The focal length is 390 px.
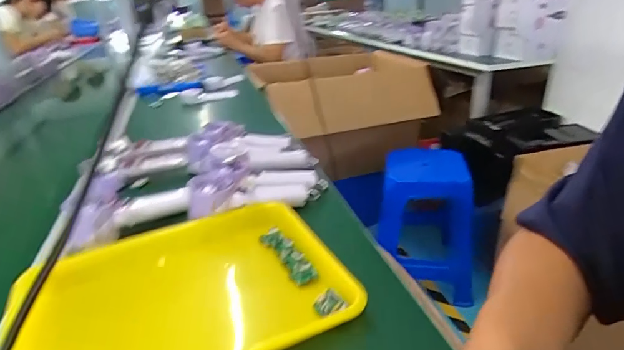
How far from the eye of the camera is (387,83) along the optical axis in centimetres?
165.2

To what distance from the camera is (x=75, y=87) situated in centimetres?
202.1

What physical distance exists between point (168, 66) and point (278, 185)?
3.274ft

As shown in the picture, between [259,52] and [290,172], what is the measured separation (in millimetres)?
1521

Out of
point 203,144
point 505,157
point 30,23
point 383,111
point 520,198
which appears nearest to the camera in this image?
point 203,144

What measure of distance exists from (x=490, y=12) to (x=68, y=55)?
1941 mm

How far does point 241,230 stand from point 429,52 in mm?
1433

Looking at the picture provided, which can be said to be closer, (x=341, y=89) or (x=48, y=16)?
(x=341, y=89)

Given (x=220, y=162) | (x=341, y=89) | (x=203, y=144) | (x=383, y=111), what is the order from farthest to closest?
(x=383, y=111), (x=341, y=89), (x=203, y=144), (x=220, y=162)

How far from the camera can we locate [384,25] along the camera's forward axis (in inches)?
91.18

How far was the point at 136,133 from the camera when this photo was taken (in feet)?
3.94

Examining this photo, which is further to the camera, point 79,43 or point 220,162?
point 79,43

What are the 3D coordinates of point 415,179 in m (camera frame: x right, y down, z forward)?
(0.336, 0.013, 1.269)

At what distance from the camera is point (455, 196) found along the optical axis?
136.3cm

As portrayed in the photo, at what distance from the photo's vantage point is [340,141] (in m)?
1.44

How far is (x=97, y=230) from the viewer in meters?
0.52

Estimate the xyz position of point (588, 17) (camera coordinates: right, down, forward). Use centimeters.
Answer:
(91.6, -52.4, 129.7)

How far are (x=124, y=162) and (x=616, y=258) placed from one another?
0.72 meters

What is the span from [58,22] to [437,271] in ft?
8.21

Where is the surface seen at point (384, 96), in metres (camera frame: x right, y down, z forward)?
(0.318, -0.345, 1.713)

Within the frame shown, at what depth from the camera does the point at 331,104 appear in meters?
1.61

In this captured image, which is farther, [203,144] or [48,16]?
[48,16]

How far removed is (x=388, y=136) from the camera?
1.54 metres
